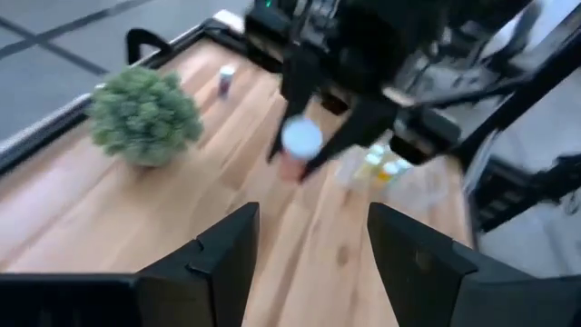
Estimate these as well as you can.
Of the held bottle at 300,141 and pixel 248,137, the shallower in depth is the held bottle at 300,141.
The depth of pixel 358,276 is 17.9 inches.
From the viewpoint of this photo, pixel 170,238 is 15.8 inches away.
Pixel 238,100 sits 24.8 inches from the camera.
